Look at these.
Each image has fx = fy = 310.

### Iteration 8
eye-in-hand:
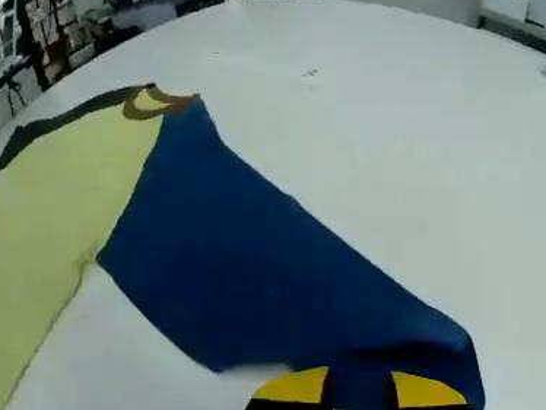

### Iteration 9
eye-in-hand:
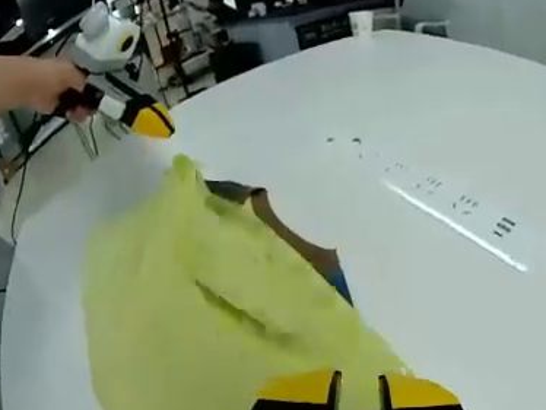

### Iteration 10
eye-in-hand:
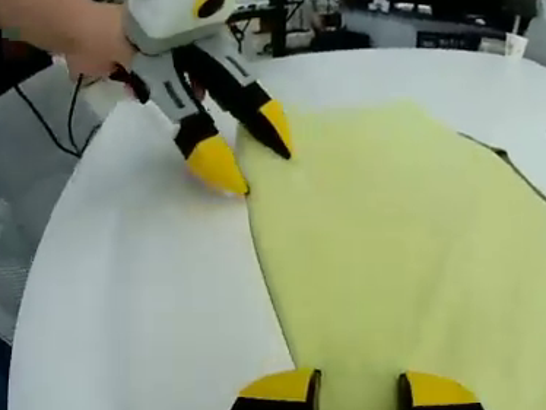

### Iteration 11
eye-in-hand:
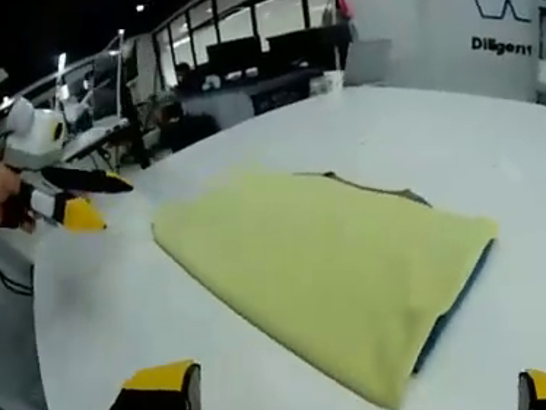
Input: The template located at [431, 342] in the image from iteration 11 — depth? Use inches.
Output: That's 6.7 in.
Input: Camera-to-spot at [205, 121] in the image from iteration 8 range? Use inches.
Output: The depth is 12.3 in.
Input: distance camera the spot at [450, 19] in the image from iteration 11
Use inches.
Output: Close to 76.2 in.
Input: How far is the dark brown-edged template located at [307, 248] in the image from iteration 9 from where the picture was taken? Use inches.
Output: 9.8 in.
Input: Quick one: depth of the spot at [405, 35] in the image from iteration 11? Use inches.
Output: The camera is 83.1 in from the spot at [405, 35] in the image from iteration 11.
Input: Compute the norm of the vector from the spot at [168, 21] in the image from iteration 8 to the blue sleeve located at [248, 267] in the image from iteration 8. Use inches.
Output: Approximately 96.0 in.
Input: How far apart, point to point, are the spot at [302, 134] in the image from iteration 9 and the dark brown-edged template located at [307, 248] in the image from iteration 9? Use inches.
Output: Around 7.9 in.
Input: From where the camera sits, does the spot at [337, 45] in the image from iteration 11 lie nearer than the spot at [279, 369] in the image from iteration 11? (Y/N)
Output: N
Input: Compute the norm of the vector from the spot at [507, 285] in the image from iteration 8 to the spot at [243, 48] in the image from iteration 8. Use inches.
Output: Close to 20.1 in.
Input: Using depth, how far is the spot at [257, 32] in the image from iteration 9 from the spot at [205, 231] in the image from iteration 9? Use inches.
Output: approx 97.6 in
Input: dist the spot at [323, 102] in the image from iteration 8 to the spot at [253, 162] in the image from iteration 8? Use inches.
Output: Roughly 4.7 in in a straight line.
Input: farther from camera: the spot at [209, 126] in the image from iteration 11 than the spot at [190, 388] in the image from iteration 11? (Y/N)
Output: Y
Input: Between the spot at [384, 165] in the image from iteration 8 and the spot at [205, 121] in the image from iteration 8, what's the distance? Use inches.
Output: 7.4 in
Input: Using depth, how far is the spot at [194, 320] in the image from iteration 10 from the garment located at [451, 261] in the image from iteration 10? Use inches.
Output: Roughly 5.7 in.
